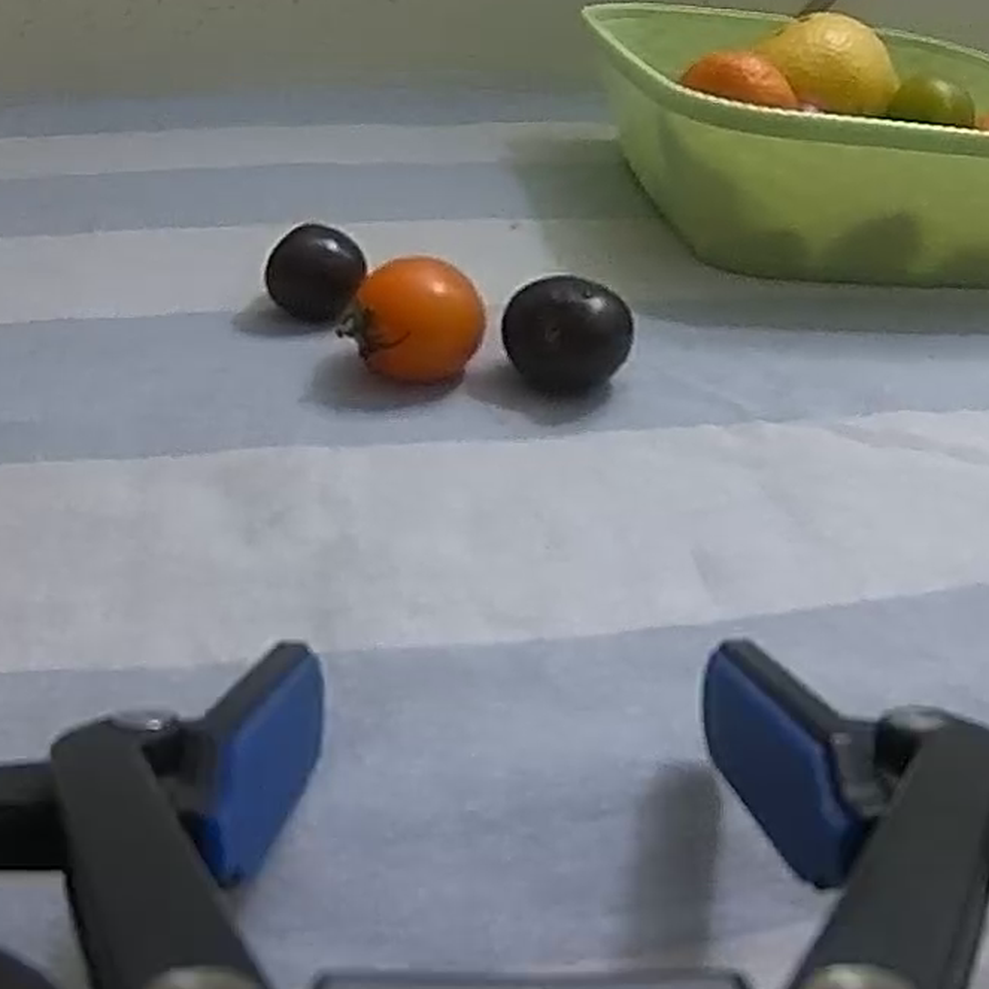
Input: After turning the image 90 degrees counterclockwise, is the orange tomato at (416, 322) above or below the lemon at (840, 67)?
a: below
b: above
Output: a
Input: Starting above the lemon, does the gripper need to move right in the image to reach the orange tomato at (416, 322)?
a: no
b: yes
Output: a
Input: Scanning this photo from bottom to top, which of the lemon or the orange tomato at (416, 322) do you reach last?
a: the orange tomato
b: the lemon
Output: b
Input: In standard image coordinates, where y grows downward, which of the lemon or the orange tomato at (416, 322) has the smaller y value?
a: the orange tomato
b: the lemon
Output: b
